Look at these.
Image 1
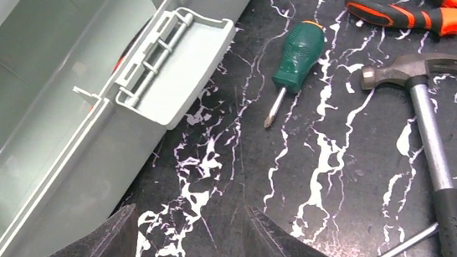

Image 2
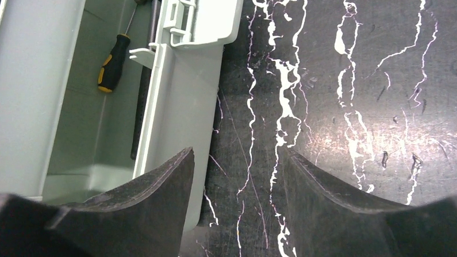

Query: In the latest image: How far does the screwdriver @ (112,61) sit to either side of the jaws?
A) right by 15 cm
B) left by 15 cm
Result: B
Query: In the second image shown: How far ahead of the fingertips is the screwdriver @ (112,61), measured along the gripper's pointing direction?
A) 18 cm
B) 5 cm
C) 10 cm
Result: A
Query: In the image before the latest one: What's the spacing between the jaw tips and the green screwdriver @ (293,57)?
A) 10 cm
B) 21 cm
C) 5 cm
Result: B
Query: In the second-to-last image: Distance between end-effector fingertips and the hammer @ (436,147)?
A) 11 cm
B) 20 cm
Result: B
